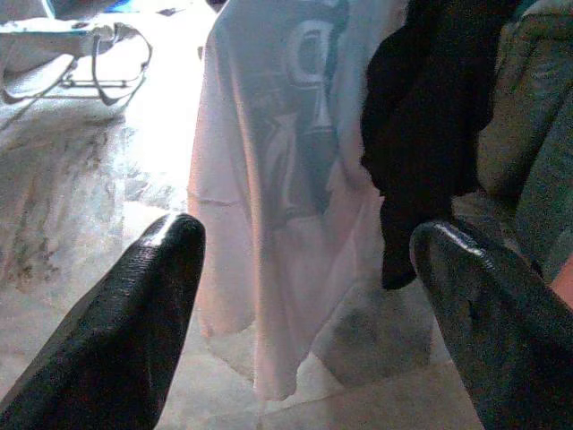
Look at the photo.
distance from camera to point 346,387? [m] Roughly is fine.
0.73 meters
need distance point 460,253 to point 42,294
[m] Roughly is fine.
1.04 meters
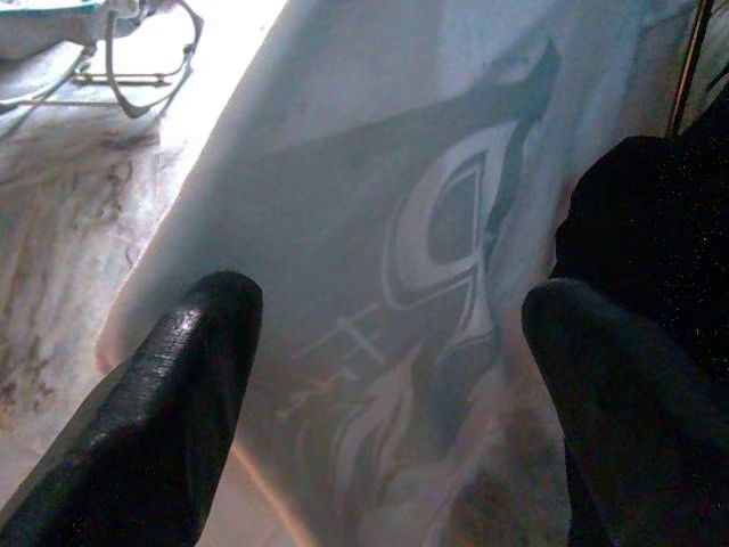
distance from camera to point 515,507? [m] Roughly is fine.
0.66 meters
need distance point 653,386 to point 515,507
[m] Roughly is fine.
0.70 meters
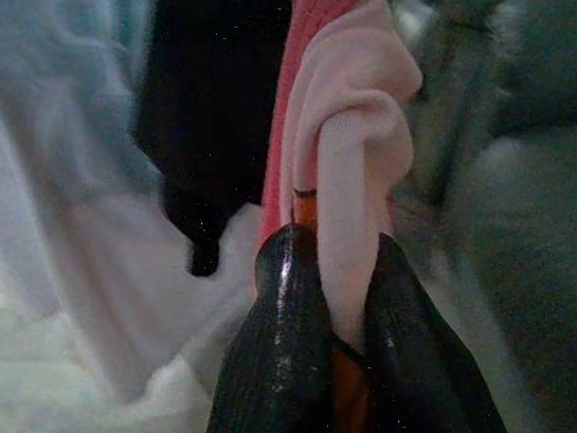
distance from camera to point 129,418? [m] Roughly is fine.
0.75 meters
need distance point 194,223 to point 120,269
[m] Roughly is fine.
0.17 meters
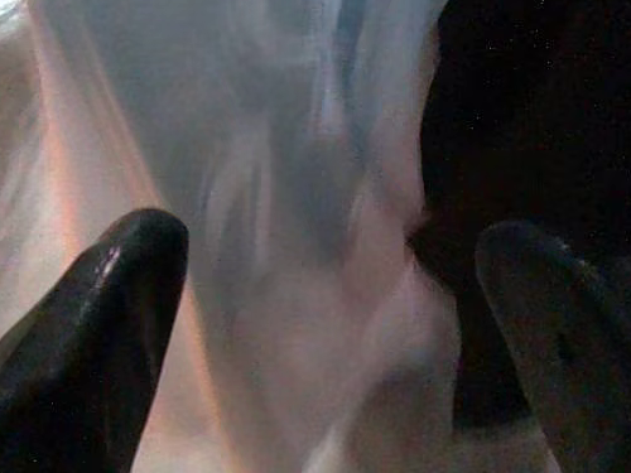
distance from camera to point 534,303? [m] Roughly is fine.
0.08 meters
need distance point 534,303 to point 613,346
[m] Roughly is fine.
0.02 meters
